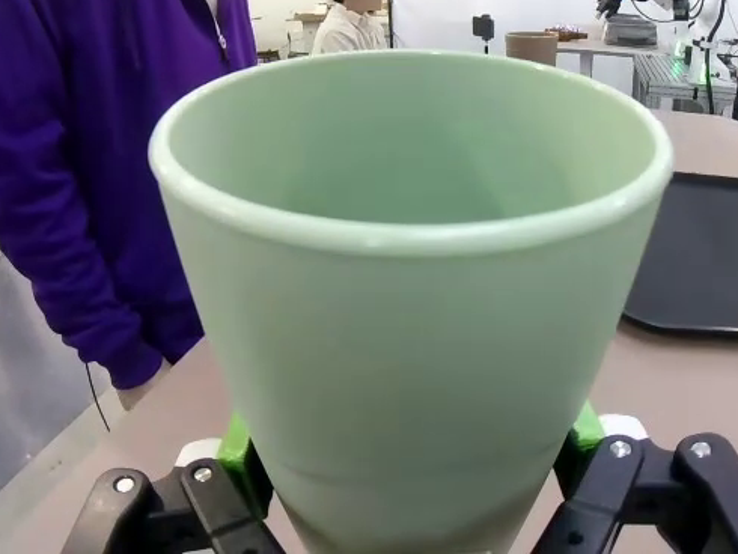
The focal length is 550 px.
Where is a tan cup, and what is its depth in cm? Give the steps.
Position in the image: (524, 45)
Edge pixels: (506, 48), (556, 48)
Apparent span = 556 - 506 = 50 px
Actual span ~ 7.9 cm
Distance from the camera = focal length * actual span / apparent span = 550 * 7.9 / 50 = 86.9 cm
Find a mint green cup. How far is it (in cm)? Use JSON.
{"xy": [515, 169], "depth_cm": 11.5}
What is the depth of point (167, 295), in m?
0.593
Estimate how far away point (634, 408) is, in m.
0.315
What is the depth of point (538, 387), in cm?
7.2
